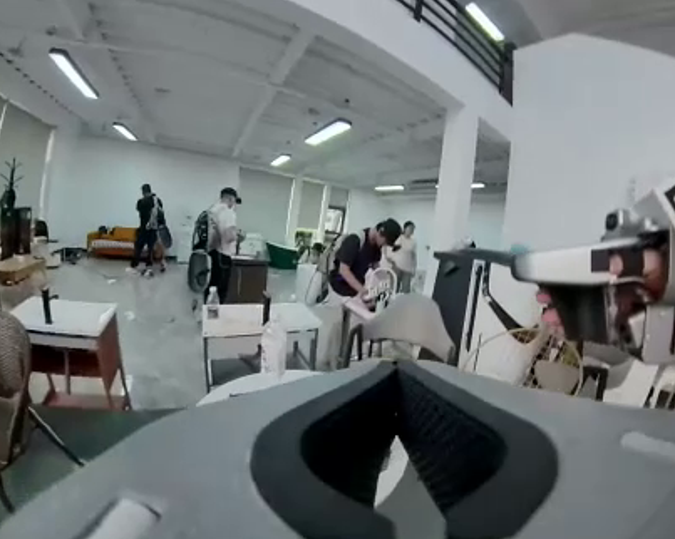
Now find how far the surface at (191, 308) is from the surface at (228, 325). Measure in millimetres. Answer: 2464 mm
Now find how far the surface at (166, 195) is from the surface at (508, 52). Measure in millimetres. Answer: 6562 mm
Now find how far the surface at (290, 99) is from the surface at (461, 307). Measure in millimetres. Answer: 3143 mm
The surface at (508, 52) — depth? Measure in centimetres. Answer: 219.9 cm
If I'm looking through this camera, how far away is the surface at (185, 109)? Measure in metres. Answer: 3.306 m
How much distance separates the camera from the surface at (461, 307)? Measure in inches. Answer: 57.1 in
